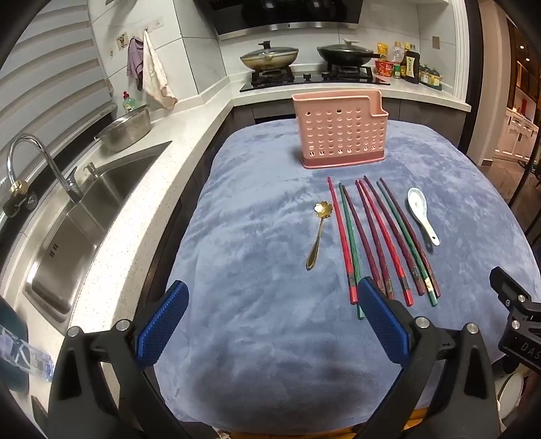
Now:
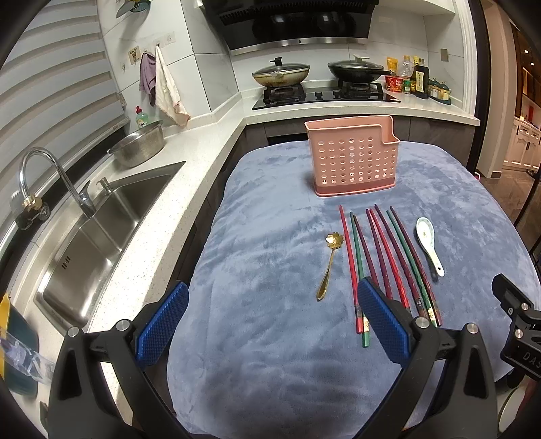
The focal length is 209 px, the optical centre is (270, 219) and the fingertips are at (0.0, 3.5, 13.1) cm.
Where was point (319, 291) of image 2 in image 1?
[308, 260]
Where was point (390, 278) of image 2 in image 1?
[383, 246]
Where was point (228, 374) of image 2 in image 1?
[214, 353]
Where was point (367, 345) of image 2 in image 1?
[362, 316]
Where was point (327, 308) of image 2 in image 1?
[318, 278]
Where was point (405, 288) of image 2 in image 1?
[399, 257]
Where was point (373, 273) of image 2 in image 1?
[365, 242]
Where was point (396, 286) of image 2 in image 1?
[390, 255]
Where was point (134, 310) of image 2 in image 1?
[116, 287]
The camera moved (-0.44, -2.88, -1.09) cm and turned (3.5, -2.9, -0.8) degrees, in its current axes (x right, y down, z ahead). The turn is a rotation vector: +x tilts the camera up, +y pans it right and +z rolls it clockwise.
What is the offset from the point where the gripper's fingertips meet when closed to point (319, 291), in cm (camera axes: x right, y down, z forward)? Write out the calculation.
Match in image 1: (308, 260)
Lens distortion: too large to triangulate
Depth ≈ 26.8 cm
Right of the camera ≈ 6.7 cm
Down from the camera ≈ 9.9 cm
Offset = (right, down, depth) − fingertips = (6.7, 9.9, 26.8) − (0.0, 3.5, 13.1) = (6.7, 6.4, 13.7) cm
Between the fingers? no
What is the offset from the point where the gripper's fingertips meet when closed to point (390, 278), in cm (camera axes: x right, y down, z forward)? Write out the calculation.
Match in image 1: (383, 246)
Lens distortion: too large to triangulate
Depth ≈ 25.7 cm
Right of the camera ≈ 17.3 cm
Down from the camera ≈ 8.5 cm
Offset = (right, down, depth) − fingertips = (17.3, 8.5, 25.7) − (0.0, 3.5, 13.1) = (17.3, 5.0, 12.6) cm
Between the fingers? no
